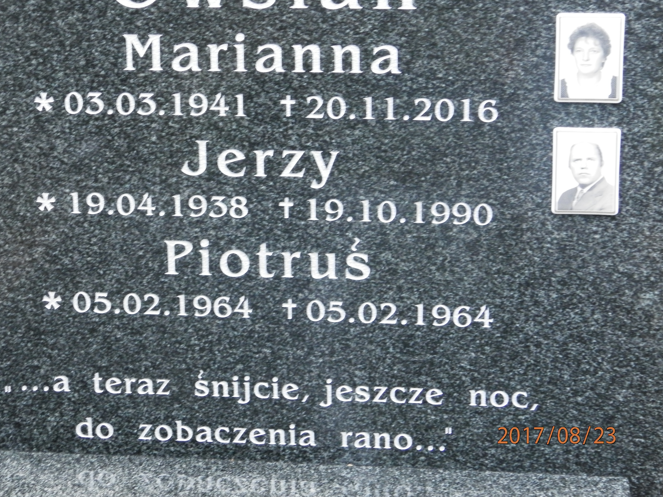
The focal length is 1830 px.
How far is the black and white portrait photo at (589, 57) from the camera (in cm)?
241.8
